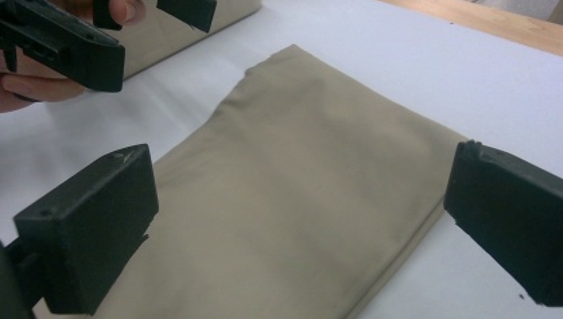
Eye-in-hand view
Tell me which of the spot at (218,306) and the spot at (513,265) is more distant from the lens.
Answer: The spot at (218,306)
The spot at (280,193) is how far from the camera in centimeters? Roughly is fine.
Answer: Approximately 20 cm
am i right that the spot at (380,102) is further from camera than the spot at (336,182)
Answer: Yep
